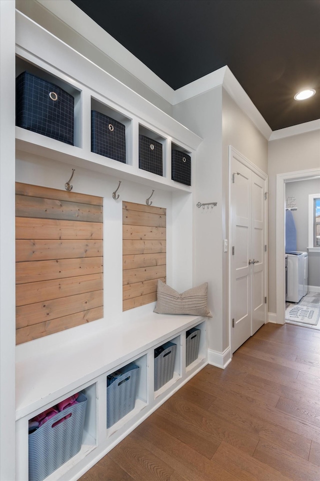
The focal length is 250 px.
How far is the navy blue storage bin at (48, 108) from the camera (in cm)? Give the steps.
Edges: (19, 74), (73, 145)
Actual span ≈ 42.4 cm
Apparent span = √((73 − 19)² + (145 − 74)²) = 89 px
Distance from the camera = focal length × actual span / apparent span = 250 × 42.4 / 89 = 119.1 cm
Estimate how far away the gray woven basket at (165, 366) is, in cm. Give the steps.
Edges: (173, 342), (154, 391)
Actual span ≈ 38.5 cm
Apparent span = √((173 − 154)² + (391 − 342)²) = 53 px
Distance from the camera = focal length × actual span / apparent span = 250 × 38.5 / 53 = 181.6 cm
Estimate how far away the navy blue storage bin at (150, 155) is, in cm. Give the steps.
Edges: (139, 134), (162, 175)
Actual span ≈ 35.4 cm
Apparent span = √((162 − 139)² + (175 − 134)²) = 47 px
Distance from the camera = focal length × actual span / apparent span = 250 × 35.4 / 47 = 188.3 cm
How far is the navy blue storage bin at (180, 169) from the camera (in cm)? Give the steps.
Edges: (181, 151), (181, 184)
Actual span ≈ 28.8 cm
Apparent span = 184 − 151 = 33 px
Distance from the camera = focal length × actual span / apparent span = 250 × 28.8 / 33 = 218.2 cm
